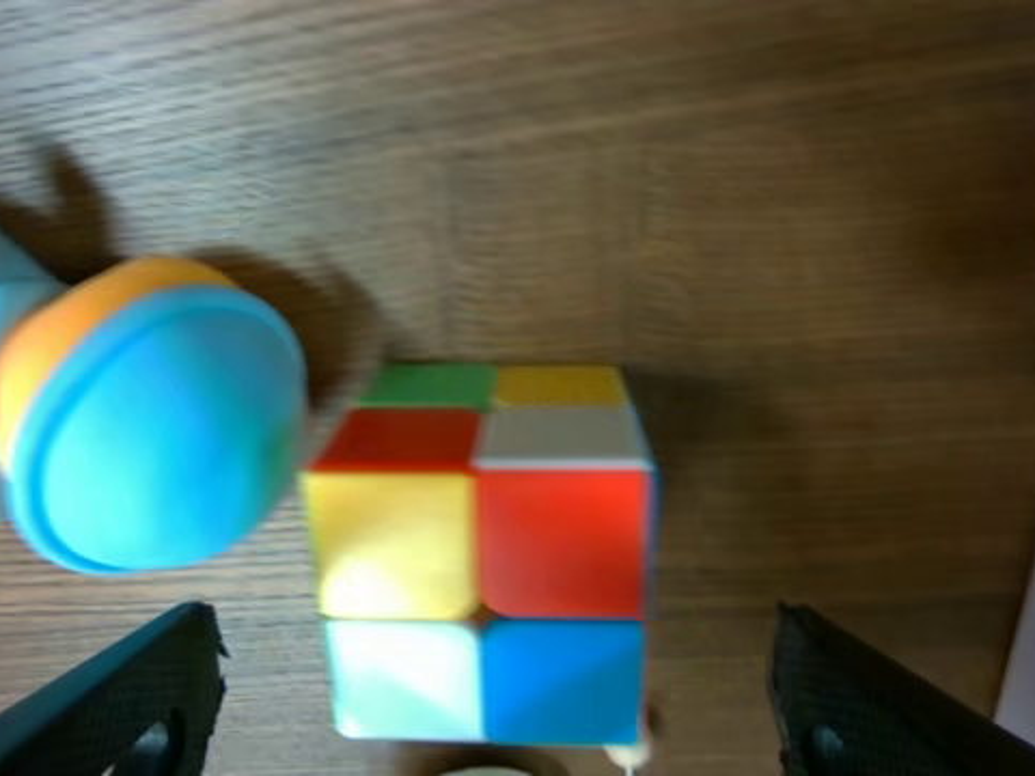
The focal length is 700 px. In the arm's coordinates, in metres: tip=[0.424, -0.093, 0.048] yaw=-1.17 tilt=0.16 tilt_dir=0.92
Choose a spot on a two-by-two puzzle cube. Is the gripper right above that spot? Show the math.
Two-by-two puzzle cube: at (481, 483)
Going straight down, the gripper lands at: (497, 601)
Offset right in the picture ≈ -0.002 m
Offset up in the picture ≈ 0.019 m
Picture right, in the arm's axes = (cos(yaw), sin(yaw)) = (cos(-1.17), sin(-1.17)) = (0.390, -0.921)
Picture up, in the arm's axes = (-sin(yaw), cos(yaw)) = (0.921, 0.390)
Move = offset right × picture right + offset up × picture up = -0.002 × (0.390, -0.921) + 0.019 × (0.921, 0.390) = (0.017, 0.009) m
Goal = tip + move = (0.424, -0.093) + (0.017, 0.009) = (0.441, -0.084) m
Distance to move = √(0.017² + 0.009²) = 0.019 m
Lined up (within 0.02 m)? 0.019 < 0.02, so yes
